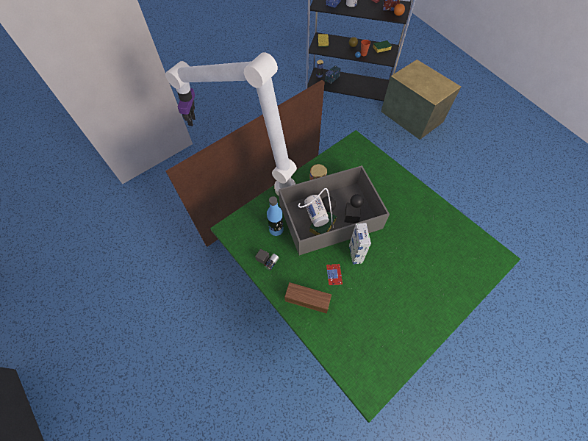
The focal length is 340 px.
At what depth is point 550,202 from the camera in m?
2.21

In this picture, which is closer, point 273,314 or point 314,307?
point 314,307

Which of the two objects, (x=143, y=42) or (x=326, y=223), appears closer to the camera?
(x=326, y=223)

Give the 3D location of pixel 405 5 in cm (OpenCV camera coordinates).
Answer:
(74.3, -143.5, 225.7)

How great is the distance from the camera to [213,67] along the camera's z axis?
116.6 centimetres

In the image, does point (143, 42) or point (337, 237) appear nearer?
point (337, 237)

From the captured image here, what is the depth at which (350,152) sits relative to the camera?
165.6cm

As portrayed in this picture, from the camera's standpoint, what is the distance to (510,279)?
1.95 metres

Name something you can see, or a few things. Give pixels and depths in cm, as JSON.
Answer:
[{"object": "block", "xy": [352, 214], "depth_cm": 141.0}, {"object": "battery", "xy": [271, 262], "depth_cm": 133.7}, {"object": "bottle", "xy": [275, 217], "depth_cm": 130.6}]

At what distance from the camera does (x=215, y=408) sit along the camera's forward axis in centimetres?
164.1

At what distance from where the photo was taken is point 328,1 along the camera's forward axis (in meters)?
2.24

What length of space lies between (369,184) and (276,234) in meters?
0.45

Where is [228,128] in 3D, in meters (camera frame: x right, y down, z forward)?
(-0.498, -0.692, 2.560)

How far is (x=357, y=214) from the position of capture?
1410 millimetres

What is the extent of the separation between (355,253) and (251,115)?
5.654 feet

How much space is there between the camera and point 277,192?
4.970 feet

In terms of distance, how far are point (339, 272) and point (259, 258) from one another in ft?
1.07

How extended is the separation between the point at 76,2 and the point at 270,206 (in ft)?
4.13
